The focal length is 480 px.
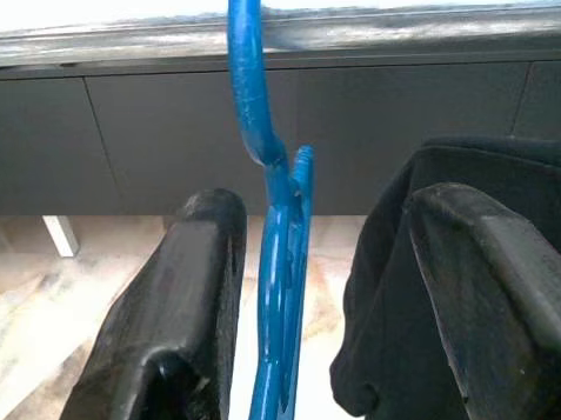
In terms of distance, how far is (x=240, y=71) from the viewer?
0.102 meters

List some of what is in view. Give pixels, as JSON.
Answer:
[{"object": "blue hanger", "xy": [276, 232]}]

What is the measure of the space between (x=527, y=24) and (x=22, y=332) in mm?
1233

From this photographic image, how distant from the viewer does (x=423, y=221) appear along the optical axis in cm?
9.2

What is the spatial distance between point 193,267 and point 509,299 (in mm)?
43

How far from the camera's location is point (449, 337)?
8.6 centimetres

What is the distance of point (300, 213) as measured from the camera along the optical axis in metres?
0.153

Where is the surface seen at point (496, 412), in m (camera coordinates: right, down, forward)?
(0.031, 0.029, 0.072)

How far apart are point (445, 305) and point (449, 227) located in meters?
0.015

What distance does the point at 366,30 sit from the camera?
0.392 ft

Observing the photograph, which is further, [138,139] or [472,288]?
[138,139]

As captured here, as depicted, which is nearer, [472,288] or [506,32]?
[472,288]

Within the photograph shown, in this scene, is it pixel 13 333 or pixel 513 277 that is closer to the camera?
pixel 513 277

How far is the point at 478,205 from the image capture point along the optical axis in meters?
0.081

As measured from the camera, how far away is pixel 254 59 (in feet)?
0.335

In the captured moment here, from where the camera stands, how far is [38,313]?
1144mm

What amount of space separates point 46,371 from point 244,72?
3.625ft

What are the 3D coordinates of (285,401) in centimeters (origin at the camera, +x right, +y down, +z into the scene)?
(0.1, 5.1, 12.9)
